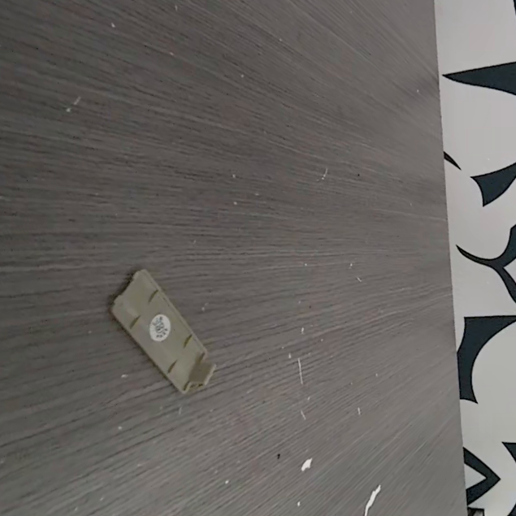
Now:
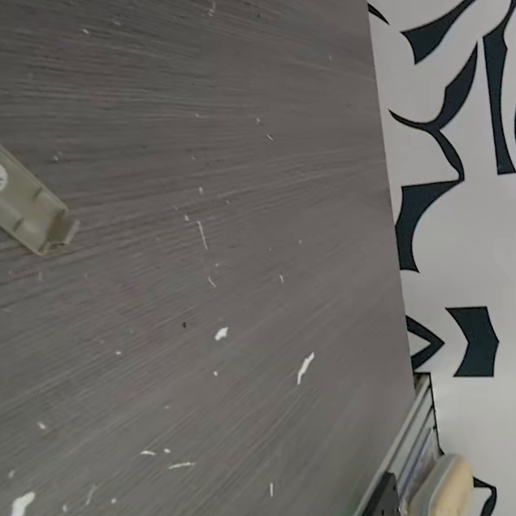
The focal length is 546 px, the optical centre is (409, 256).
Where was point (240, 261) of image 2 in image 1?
[327, 394]
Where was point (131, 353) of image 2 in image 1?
[236, 482]
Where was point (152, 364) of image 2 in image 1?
[250, 493]
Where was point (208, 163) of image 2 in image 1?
[310, 306]
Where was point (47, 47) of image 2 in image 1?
[208, 218]
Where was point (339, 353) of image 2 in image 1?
[402, 486]
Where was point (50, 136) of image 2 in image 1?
[201, 291]
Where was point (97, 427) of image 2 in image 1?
out of view
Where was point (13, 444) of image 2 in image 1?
out of view
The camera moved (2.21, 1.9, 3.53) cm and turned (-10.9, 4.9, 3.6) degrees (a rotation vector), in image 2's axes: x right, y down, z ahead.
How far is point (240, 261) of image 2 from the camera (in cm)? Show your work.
Same point in image 1: (327, 394)
Lens distortion: small, but non-square pixels can throw off triangulation
Estimated depth ≈ 35.6 cm
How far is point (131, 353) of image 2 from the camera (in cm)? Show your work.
Same point in image 1: (236, 482)
Lens distortion: small, but non-square pixels can throw off triangulation
Estimated depth ≈ 26.2 cm
